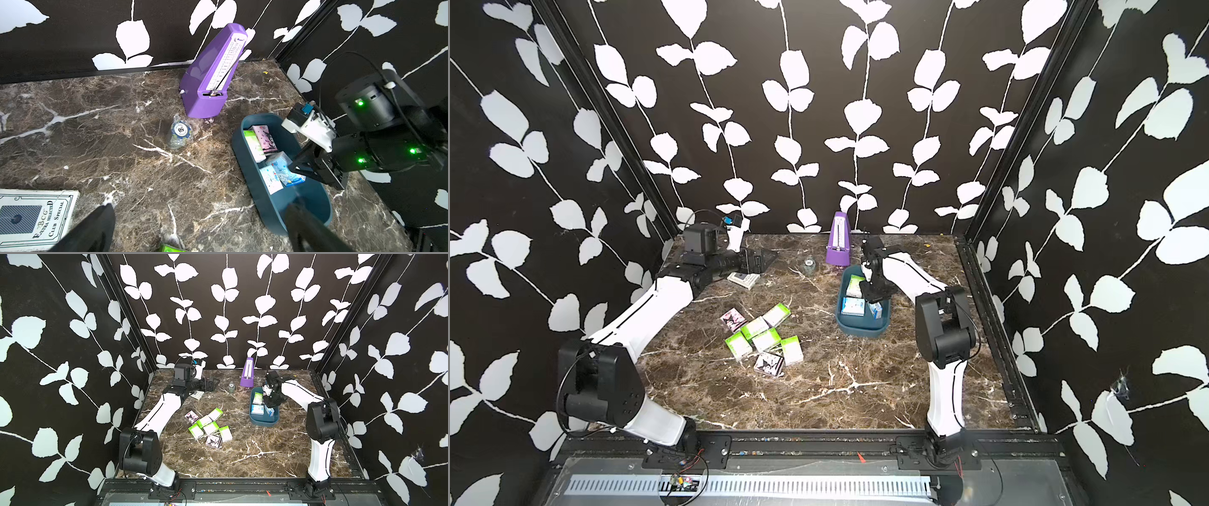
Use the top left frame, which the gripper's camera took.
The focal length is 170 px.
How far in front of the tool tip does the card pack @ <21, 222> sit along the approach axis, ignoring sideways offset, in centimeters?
7.1cm
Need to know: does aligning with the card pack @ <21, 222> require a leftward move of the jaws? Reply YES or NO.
YES
